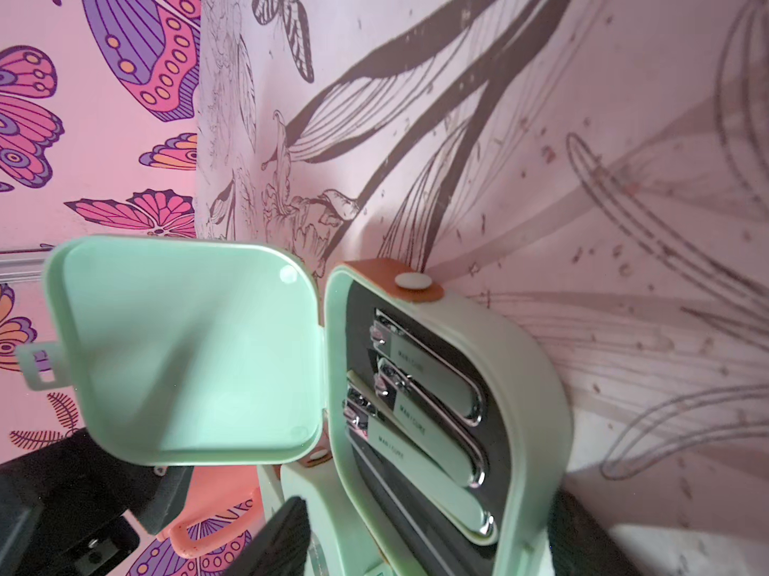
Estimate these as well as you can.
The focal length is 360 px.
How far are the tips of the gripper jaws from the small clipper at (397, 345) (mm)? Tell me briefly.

The distance separating the small clipper at (397, 345) from the fingertips is 47 millimetres.

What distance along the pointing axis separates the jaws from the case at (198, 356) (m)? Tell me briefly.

The axial distance from the jaws to the case at (198, 356) is 0.071 metres.

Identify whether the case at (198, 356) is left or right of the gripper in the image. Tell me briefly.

In the photo, the case at (198, 356) is found to the left of the gripper.

